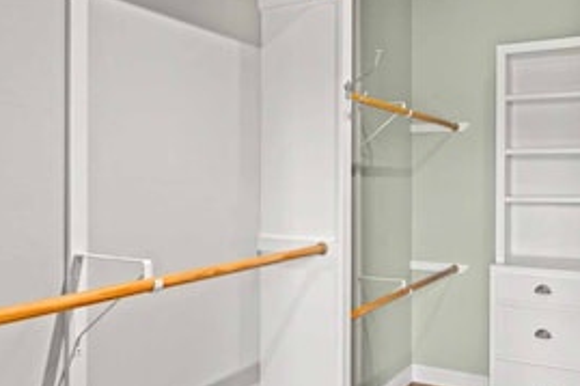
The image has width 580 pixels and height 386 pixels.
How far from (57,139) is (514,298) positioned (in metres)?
2.01

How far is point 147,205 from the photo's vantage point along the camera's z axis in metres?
1.66

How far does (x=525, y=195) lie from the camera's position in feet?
8.72

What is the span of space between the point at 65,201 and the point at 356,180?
4.53 ft

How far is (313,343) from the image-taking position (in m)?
1.89

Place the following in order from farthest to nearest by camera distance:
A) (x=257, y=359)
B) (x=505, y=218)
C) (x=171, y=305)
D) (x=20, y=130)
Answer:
(x=505, y=218) > (x=257, y=359) > (x=171, y=305) > (x=20, y=130)

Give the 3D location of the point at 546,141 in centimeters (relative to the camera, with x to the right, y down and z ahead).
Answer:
(140, -28, 260)

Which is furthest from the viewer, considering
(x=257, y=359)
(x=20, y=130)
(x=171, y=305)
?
(x=257, y=359)

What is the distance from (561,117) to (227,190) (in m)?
1.80

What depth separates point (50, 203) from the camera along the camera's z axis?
4.73 ft

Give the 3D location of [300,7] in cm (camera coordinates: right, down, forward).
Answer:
(6, -65, 187)

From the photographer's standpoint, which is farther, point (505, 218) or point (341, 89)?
point (505, 218)

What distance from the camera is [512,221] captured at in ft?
8.99

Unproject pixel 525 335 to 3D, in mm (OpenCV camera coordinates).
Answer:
(1155, 702, 2392)

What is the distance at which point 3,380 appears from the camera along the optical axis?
4.49 ft

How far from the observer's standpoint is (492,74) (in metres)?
2.77

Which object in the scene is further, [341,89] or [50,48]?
[341,89]

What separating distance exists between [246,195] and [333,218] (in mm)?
333

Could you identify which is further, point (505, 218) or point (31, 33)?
point (505, 218)

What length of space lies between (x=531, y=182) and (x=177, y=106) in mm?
1888

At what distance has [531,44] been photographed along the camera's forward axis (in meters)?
2.40

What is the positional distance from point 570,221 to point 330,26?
169 cm

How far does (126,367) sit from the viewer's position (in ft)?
5.33
